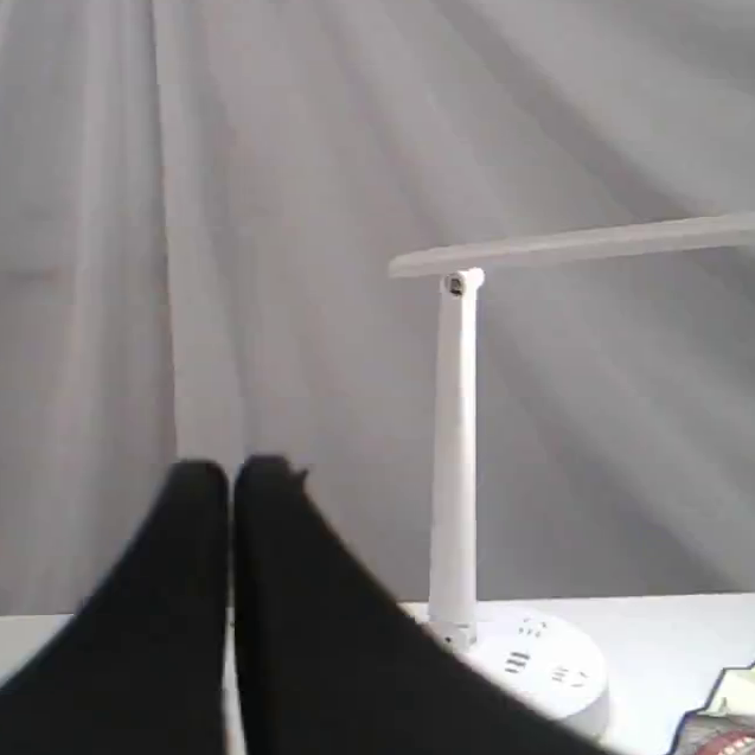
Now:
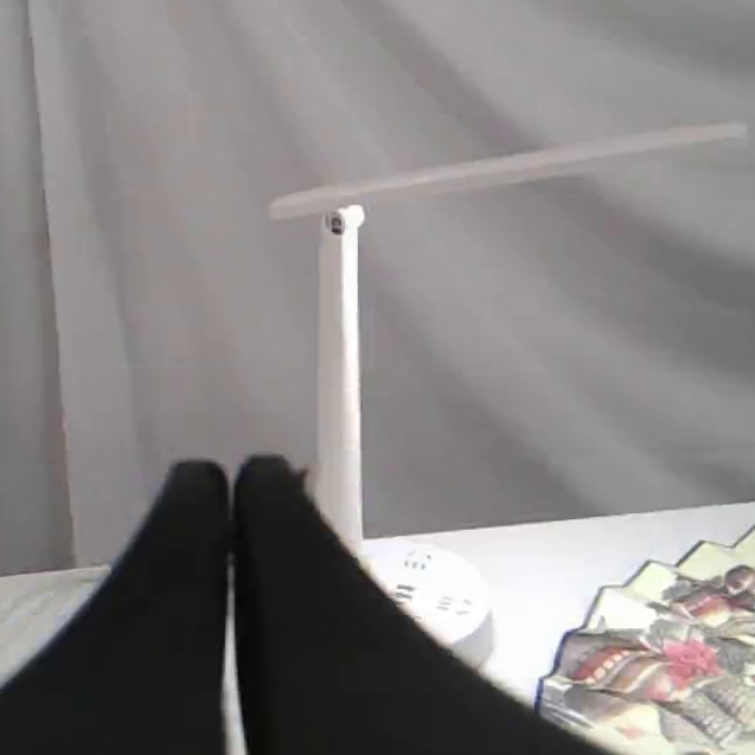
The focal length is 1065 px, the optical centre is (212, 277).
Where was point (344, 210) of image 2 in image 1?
[464, 272]
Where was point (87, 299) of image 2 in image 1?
[203, 335]
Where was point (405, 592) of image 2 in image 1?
[519, 659]
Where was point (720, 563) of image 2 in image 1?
out of view
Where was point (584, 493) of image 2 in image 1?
[709, 560]
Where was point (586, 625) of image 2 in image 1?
[707, 706]
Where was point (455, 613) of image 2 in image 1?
[570, 685]
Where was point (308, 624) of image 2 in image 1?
on the gripper
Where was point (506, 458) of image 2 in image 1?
[626, 518]
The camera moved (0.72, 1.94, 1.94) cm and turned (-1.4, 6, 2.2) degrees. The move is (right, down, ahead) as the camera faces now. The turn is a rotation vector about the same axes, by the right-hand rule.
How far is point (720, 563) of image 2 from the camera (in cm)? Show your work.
Match in image 1: out of view, so can't triangulate
Estimated depth: about 81.4 cm
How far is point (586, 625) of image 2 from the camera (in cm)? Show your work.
Match in image 1: (707, 706)
Lens distortion: small
With the camera's turn undone = (707, 706) rotated by (1.4, -6, -2.2) degrees = (588, 643)
Parallax in y = 643 - 625 = 18 px
Pixels from centre = 643 - 277 = 366 px
Depth = (focal length * move down - pixels from centre * move ahead) / parallax = (1065 * 1.94 - 366 * 1.94) / 18 = (2066.1 - 710.04) / 18 = 1356.06 / 18 = 75.3 cm
